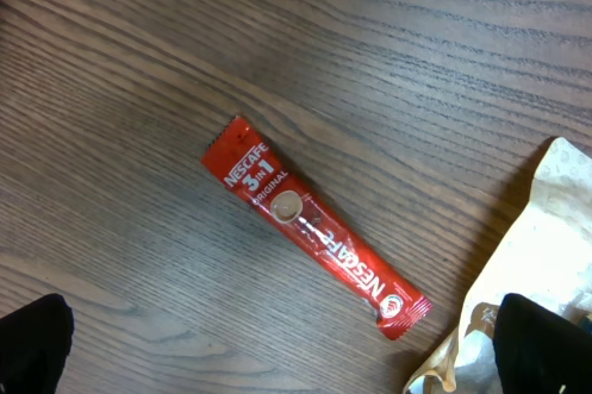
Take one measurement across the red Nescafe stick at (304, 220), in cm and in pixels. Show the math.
Physical size: about 15.4 cm
Opposite edges: (219, 137), (410, 325)
Apparent size = sqrt((410 - 219)^2 + (325 - 137)^2) = 268 px
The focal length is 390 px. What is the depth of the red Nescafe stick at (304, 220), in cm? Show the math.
Depth = focal length * physical size / apparent size = 390 * 15.4 / 268 = 22.4 cm
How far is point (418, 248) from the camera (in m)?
0.222
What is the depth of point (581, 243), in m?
0.182
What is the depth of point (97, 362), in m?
0.269
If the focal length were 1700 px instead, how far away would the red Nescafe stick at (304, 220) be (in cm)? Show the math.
Depth = focal length * physical size / apparent size = 1700 * 15.4 / 268 = 97.7 cm
